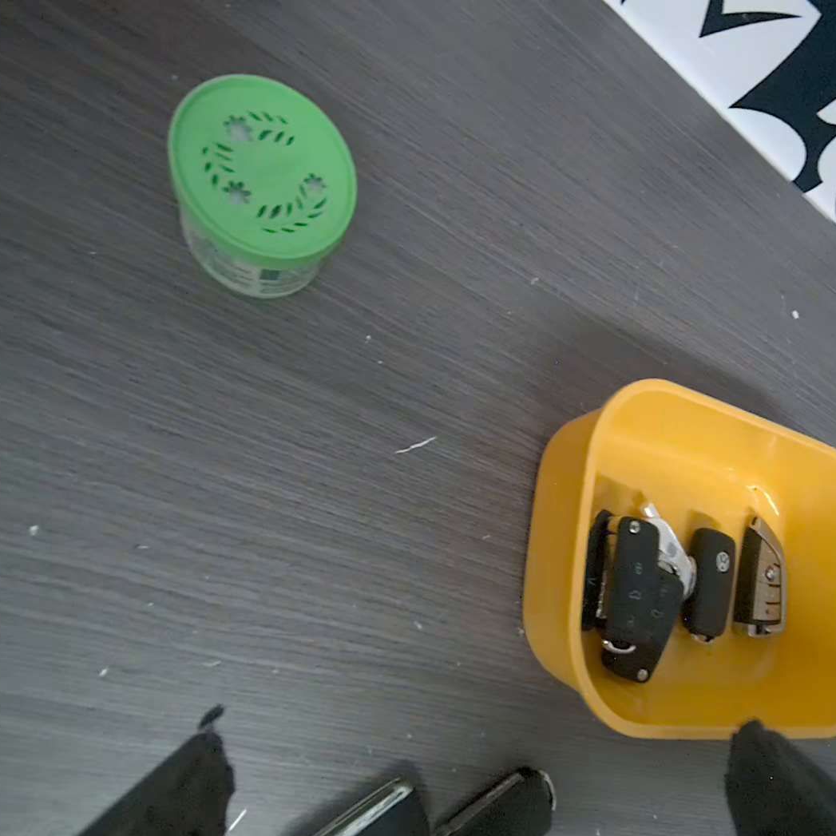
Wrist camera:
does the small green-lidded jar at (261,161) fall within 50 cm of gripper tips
Yes
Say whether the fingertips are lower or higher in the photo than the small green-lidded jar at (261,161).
Lower
